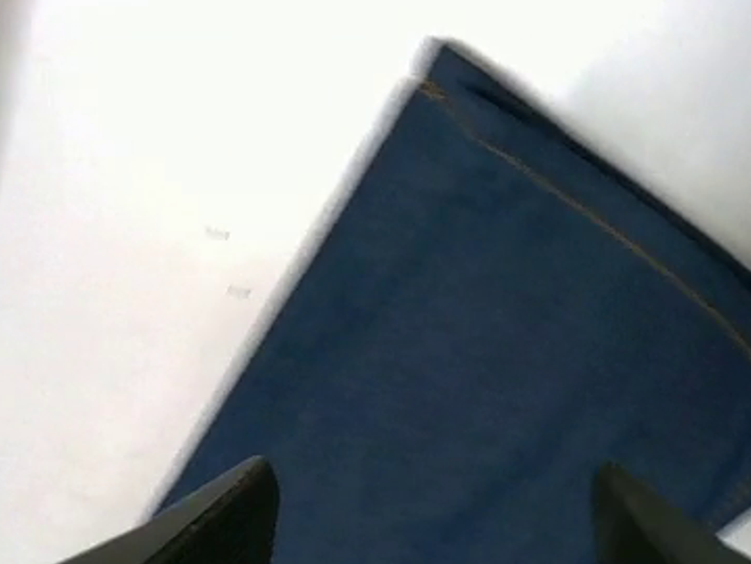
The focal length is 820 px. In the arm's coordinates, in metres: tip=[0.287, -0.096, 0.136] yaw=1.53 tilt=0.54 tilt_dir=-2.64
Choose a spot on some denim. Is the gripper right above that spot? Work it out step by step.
Denim: at (503, 322)
Going straight down, the gripper lands at: (568, 275)
Gap right in the picture ≈ -0.021 m
Gap up in the picture ≈ -0.018 m
Picture right, in the arm's axes = (cos(yaw), sin(yaw)) = (cos(1.53), sin(1.53)) = (0.041, 0.999)
Picture up, in the arm's axes = (-sin(yaw), cos(yaw)) = (-0.999, 0.041)
Move = gap right · picture right + gap up · picture up = -0.021 · (0.041, 0.999) + (-0.018) · (-0.999, 0.041) = (0.017, -0.022) m
New position = tip + move = (0.287, -0.096) + (0.017, -0.022) = (0.304, -0.118) m
Distance to move = √(0.017² + (-0.022)²) = 0.028 m
Lined up (within 0.02 m)? 0.028 ≥ 0.02, so no
